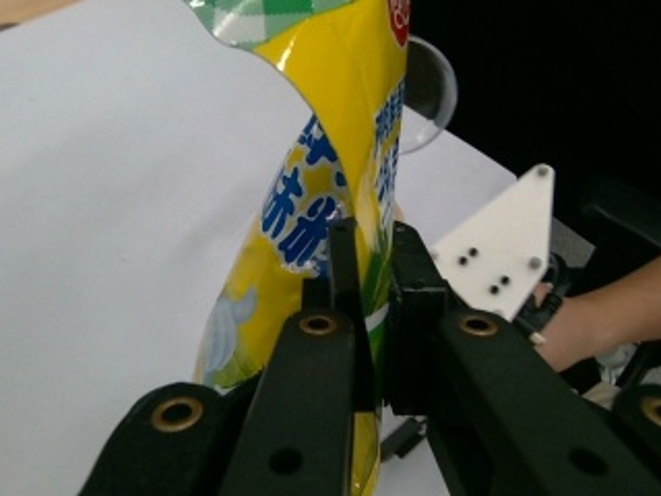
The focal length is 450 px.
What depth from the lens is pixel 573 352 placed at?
1.030ft

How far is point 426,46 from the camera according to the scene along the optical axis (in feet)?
0.870

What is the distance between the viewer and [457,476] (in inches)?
2.74

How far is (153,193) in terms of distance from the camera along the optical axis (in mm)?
353

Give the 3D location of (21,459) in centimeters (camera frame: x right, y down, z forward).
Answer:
(-16.1, 11.0, 22.9)

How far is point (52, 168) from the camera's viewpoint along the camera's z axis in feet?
1.085

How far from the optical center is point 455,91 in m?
0.277

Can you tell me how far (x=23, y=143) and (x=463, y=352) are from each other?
1.242 feet

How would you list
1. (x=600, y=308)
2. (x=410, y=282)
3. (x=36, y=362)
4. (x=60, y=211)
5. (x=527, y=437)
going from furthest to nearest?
(x=600, y=308) > (x=60, y=211) > (x=36, y=362) > (x=410, y=282) > (x=527, y=437)

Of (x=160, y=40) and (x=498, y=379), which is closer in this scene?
(x=498, y=379)

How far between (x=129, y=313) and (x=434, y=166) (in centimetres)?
35.7

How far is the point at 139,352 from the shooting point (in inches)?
11.07

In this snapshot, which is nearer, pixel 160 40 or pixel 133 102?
pixel 133 102

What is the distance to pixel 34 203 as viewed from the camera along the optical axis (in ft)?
1.015

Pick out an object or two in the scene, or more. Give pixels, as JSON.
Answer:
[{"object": "pouch", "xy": [331, 156]}]

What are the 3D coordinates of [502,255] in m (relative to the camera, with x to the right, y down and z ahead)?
(0.087, 0.004, 0.228)

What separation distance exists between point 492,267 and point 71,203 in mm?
288

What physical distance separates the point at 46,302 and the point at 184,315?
0.084m
